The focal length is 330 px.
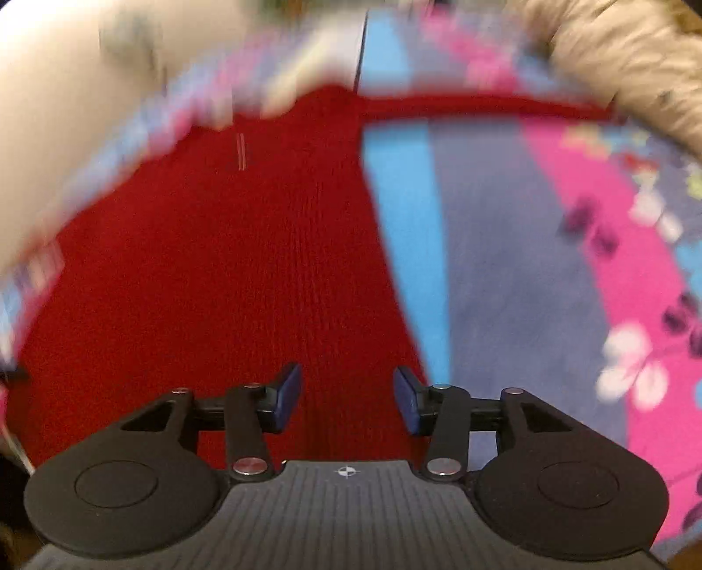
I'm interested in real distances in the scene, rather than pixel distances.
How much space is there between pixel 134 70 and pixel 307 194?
7.313 ft

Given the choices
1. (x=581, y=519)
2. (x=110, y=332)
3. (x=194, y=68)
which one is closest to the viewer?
(x=581, y=519)

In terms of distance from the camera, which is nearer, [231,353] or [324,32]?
[231,353]

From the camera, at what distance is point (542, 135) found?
0.999 feet

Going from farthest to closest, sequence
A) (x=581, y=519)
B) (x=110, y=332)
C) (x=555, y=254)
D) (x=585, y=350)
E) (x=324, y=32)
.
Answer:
(x=324, y=32) → (x=110, y=332) → (x=555, y=254) → (x=585, y=350) → (x=581, y=519)

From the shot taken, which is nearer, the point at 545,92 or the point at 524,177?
the point at 524,177

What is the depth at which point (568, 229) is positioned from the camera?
220mm

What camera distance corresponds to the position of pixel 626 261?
0.628ft

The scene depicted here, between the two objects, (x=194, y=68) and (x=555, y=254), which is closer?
(x=555, y=254)

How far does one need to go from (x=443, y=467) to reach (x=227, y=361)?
17.9cm

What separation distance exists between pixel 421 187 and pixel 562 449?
256 mm

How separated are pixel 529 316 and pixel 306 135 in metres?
0.305

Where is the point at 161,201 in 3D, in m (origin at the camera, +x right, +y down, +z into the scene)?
(-0.226, -0.112, 0.344)

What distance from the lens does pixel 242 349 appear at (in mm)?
209

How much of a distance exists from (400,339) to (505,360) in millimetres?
67

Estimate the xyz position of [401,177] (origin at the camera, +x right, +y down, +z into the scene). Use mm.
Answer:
(50, -108, 289)

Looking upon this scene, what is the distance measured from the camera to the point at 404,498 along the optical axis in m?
0.049

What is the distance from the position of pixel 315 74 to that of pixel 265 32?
154.4cm

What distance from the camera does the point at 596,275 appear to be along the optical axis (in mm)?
192

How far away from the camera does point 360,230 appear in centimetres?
25.4

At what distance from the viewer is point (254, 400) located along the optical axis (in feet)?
0.305

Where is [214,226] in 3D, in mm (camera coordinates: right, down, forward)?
(-125, -64, 288)

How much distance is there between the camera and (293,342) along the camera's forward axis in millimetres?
207
